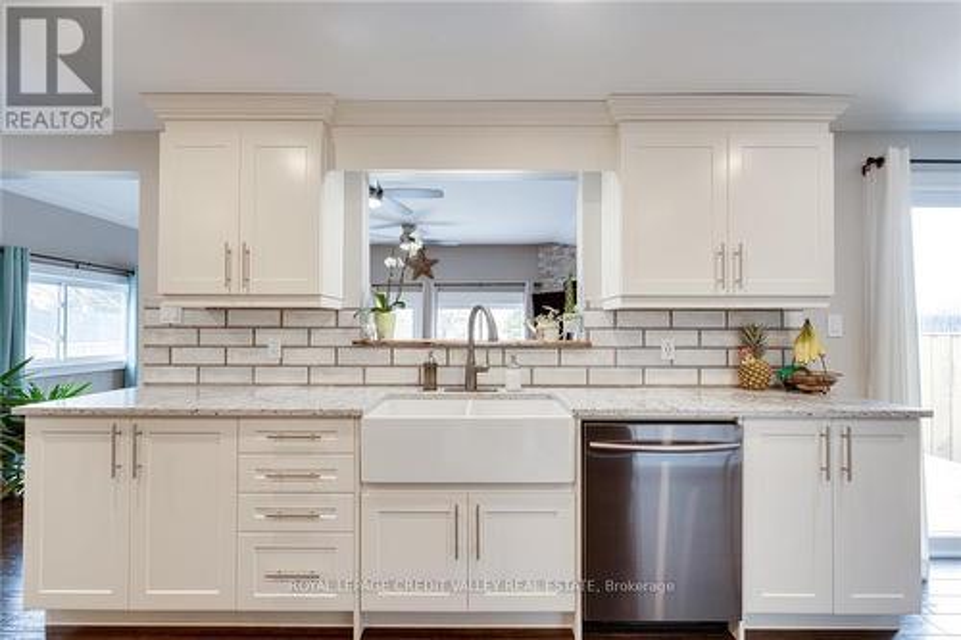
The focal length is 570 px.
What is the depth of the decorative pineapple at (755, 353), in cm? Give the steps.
Opposite edges: (752, 323), (756, 390)
Real size ≈ 32.5 cm
Size in the image = √((756 − 752)² + (390 − 323)²) = 67 px
Depth = focal length × real size ÷ size in the image = 570 × 32.5 ÷ 67 = 276.5 cm
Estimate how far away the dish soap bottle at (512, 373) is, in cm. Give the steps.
Opposite edges: (513, 354), (513, 391)
Real size ≈ 17.8 cm
Size in the image = 391 − 354 = 37 px
Depth = focal length × real size ÷ size in the image = 570 × 17.8 ÷ 37 = 274.2 cm
